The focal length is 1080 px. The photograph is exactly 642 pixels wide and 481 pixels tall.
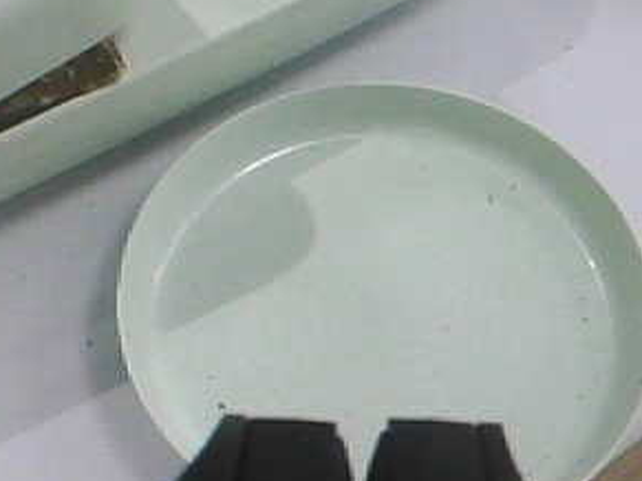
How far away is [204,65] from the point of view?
39.2 cm

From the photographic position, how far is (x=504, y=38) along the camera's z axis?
1.551 feet

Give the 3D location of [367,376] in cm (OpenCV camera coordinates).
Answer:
(1.6, 4.7, 37.4)

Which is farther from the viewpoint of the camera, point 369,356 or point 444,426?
point 369,356

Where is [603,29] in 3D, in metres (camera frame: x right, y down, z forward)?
(0.126, -0.094, 0.478)

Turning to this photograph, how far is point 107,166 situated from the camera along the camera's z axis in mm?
425

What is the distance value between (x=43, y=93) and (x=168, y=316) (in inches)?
3.42

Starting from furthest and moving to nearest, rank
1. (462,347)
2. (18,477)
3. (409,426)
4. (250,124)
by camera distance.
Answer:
1. (250,124)
2. (462,347)
3. (18,477)
4. (409,426)

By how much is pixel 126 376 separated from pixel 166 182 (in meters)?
0.072

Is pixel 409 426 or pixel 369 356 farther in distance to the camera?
pixel 369 356

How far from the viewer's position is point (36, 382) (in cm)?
37.5

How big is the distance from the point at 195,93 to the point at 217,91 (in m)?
0.013

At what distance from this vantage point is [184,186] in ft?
1.317

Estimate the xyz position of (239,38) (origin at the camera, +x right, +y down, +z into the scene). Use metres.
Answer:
(-0.029, -0.073, 0.393)

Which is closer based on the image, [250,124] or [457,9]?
[250,124]

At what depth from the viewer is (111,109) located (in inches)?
14.88

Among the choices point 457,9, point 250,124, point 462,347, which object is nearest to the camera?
point 462,347

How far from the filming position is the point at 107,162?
0.427m

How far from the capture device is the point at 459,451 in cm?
10.6

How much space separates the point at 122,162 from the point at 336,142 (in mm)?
84

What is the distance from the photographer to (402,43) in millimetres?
469

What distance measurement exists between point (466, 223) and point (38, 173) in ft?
0.516

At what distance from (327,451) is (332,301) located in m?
0.282
